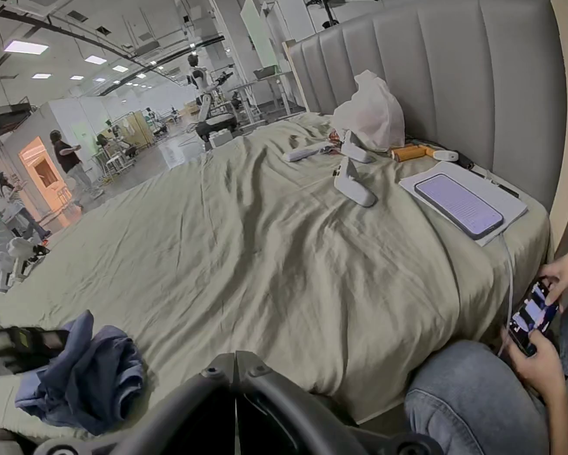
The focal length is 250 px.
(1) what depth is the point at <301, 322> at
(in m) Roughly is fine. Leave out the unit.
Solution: 0.27
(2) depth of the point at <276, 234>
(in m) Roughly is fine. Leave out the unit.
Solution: 0.42
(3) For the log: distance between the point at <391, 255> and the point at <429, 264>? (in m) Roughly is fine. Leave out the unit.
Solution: 0.05
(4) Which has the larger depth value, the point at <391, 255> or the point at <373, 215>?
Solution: point at <373, 215>
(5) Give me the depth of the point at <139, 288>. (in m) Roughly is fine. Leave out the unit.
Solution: 0.39
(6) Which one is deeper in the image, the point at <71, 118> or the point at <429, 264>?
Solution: point at <71, 118>
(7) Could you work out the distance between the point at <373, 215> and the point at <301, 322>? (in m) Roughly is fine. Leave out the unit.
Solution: 0.22
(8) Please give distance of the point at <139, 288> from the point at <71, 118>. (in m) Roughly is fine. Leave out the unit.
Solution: 7.73
